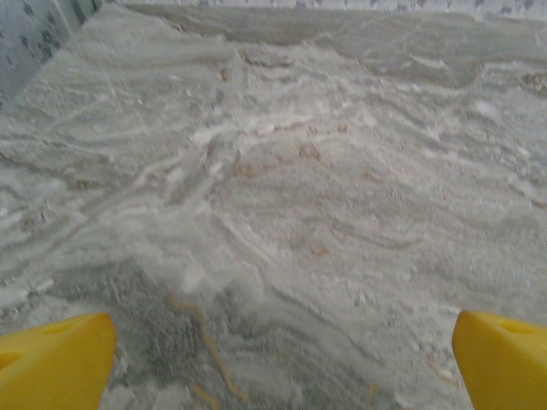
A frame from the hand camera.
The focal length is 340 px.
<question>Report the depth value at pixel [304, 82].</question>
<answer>10.7 inches</answer>
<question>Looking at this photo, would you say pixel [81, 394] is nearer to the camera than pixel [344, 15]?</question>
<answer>yes</answer>
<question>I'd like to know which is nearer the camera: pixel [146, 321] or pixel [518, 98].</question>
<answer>pixel [146, 321]</answer>
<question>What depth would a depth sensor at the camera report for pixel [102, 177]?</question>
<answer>8.4 inches</answer>
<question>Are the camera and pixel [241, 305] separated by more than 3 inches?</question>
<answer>yes</answer>
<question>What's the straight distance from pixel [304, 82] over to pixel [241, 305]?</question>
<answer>7.4 inches</answer>
